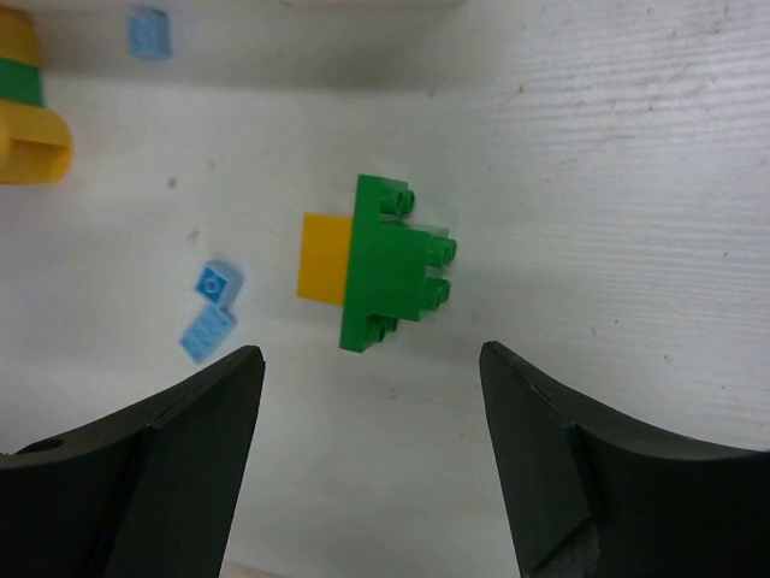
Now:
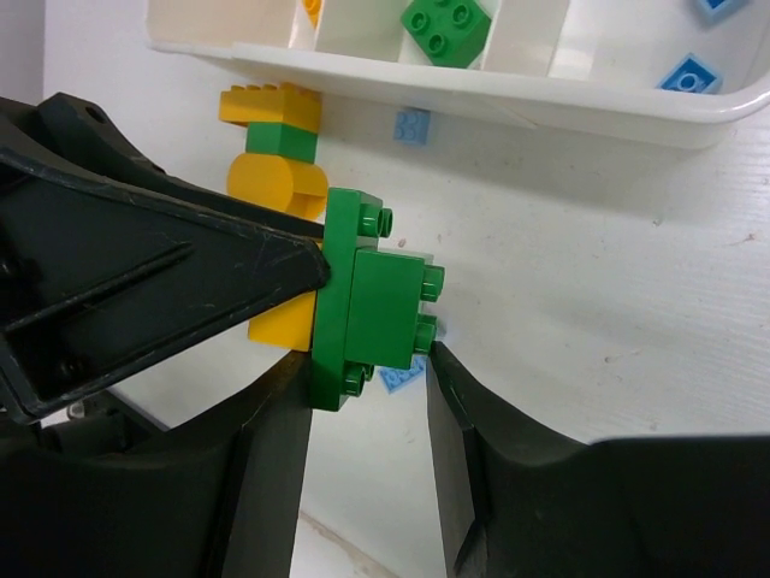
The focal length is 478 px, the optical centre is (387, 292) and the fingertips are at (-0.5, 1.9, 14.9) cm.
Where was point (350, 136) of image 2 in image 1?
[80, 62]
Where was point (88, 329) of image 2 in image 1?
out of view
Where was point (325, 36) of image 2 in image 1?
out of view
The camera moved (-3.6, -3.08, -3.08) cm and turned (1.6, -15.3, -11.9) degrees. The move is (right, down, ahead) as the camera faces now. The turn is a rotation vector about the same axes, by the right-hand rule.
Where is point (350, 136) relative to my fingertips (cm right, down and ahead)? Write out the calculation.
Match in image 1: (80, 62)
Lens distortion: small
With the camera's turn undone = (80, 62) rotated by (-1.6, 15.3, 11.9) degrees = (283, 63)
Shift in y = 63 - 136 = -73 px
Pixels from centre = 63 - 292 = -229 px
Depth = (focal length * move down - pixels from centre * move ahead) / shift = (478 * (-3.08) - (-229) * (-3.08)) / (-73) = (-1472.24 - 705.32) / (-73) = -2177.56 / (-73) = 29.8 cm
Right of the camera = (x - centre x) * depth / focal length = (350 - 387) * 29.8 / 478 = -2.3 cm
Down from the camera = (y - centre y) * depth / focal length = (136 - 292) * 29.8 / 478 = -9.7 cm
Offset = (right, down, depth) - fingertips = (-2.3, -9.7, 29.8) - (-0.5, 1.9, 14.9) = (-1.8, -11.6, 14.9) cm
Is that point where the fingertips would close? no
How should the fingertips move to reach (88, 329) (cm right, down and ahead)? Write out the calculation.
Match in image 1: out of view, so can't triangulate
Depth by eye ≈ 13.1 cm
Right of the camera = (x - centre x) * depth / focal length = (88 - 387) * 13.1 / 478 = -8.2 cm
Down from the camera = (y - centre y) * depth / focal length = (329 - 292) * 13.1 / 478 = 1.0 cm
Offset = (right, down, depth) - fingertips = (-8.2, 1.0, 13.1) - (-0.5, 1.9, 14.9) = (-7.7, -0.9, -1.8) cm
Is that point where the fingertips would close? no
